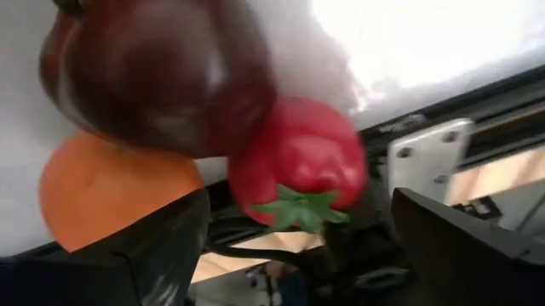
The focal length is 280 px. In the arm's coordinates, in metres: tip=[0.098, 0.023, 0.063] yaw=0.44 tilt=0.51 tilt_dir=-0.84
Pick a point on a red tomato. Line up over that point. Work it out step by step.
Red tomato: pixel (297, 170)
Where the gripper would land: (273, 91)
Offset right in the picture ≈ 0.001 m
Offset up in the picture ≈ 0.004 m
Picture right, in the arm's axes = (cos(yaw), sin(yaw)) = (cos(0.44), sin(0.44)) = (0.905, 0.426)
Picture up, in the arm's axes = (-sin(yaw), cos(yaw)) = (-0.426, 0.905)
Move = offset right * picture right + offset up * picture up = 0.001 * (0.905, 0.426) + 0.004 * (-0.426, 0.905) = (-0.001, 0.004) m
Target = tip + move = (0.098, 0.023) + (-0.001, 0.004) = (0.097, 0.027) m
Length of the move = sqrt((-0.001)^2 + 0.004^2) = 0.004 m
Lined up already (within 0.02 m)? 0.004 < 0.02, so yes
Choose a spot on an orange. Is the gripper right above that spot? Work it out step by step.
Orange: pixel (111, 200)
Where the gripper would land: (273, 91)
Offset right in the picture ≈ -0.075 m
Offset up in the picture ≈ -0.001 m
Picture right, in the arm's axes = (cos(yaw), sin(yaw)) = (cos(0.44), sin(0.44)) = (0.905, 0.426)
Picture up, in the arm's axes = (-sin(yaw), cos(yaw)) = (-0.426, 0.905)
Move = offset right * picture right + offset up * picture up = -0.075 * (0.905, 0.426) + (-0.001) * (-0.426, 0.905) = (-0.067, -0.033) m
Target = tip + move = (0.098, 0.023) + (-0.067, -0.033) = (0.031, -0.010) m
Length of the move = sqrt((-0.067)^2 + (-0.033)^2) = 0.075 m
Lined up (within 0.02 m)? 0.075 >= 0.02, so no
